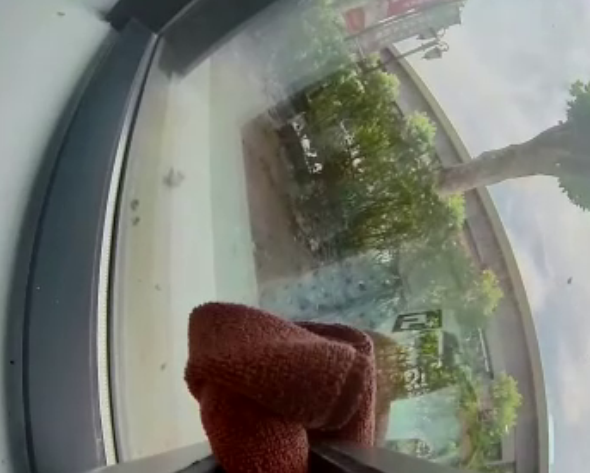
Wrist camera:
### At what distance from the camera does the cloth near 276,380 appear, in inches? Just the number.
2.9

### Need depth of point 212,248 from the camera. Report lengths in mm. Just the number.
586

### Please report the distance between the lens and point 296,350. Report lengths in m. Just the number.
0.080

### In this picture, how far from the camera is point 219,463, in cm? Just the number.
6.1

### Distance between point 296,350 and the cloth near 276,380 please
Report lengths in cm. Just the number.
1.2

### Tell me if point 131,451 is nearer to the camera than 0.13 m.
No

